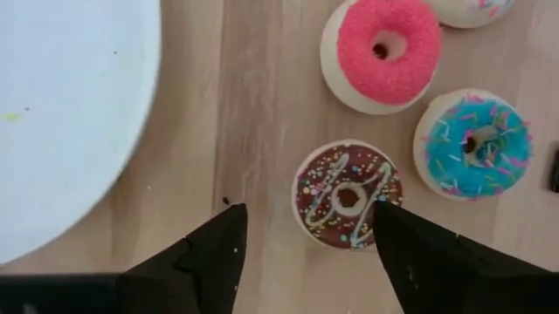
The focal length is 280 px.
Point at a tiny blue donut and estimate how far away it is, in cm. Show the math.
Position in the image: (472, 142)
Opposite edges: (473, 90), (473, 199)
Size in pixels = 199 − 90 = 109 px
Actual size ≈ 4.9 cm
Depth = focal length × actual size / size in pixels = 280 × 4.9 / 109 = 12.6 cm
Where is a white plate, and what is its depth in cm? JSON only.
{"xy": [80, 44], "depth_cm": 11.8}
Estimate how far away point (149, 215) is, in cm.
13.5
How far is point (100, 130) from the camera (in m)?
0.116
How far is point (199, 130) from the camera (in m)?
0.132
